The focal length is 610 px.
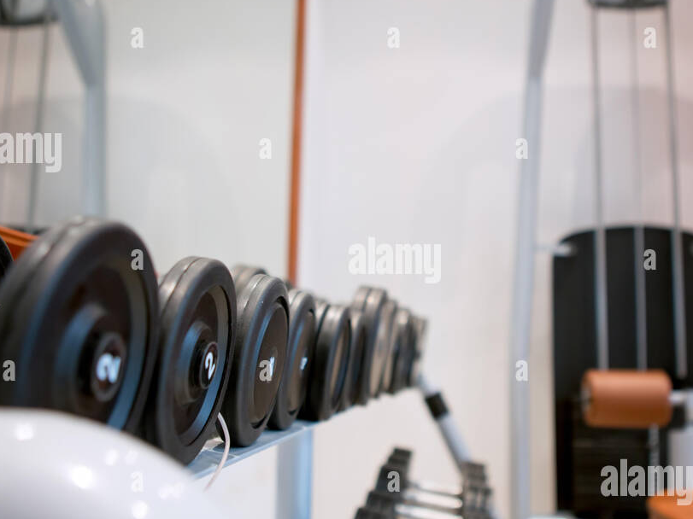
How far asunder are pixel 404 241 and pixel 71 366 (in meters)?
2.29

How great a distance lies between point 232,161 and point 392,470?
94cm

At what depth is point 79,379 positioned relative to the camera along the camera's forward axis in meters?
0.37

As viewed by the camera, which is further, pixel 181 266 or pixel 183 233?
pixel 183 233

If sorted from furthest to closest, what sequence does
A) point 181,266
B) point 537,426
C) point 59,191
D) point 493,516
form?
point 537,426
point 493,516
point 59,191
point 181,266

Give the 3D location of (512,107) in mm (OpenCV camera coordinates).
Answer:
(723, -658, 2632)

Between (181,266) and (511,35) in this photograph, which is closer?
(181,266)

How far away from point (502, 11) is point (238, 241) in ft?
5.73

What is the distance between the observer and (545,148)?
2573 millimetres

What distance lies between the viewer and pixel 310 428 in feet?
2.69

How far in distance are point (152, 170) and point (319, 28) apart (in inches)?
61.7

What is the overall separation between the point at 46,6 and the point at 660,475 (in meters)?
2.06

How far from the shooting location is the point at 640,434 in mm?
1959

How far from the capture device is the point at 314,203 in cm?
251

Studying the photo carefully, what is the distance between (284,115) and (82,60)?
1.03 m

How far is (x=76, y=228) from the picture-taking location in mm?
353

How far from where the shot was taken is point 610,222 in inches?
96.3

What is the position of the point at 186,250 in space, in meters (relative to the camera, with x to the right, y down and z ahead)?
(-0.37, -0.02, 1.44)

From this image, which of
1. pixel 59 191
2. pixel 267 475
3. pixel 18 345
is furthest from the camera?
pixel 267 475

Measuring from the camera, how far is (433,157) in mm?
2645

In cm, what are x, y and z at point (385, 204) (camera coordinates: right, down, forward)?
(17, -23, 264)

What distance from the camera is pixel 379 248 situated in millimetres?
2625

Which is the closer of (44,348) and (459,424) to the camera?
(44,348)
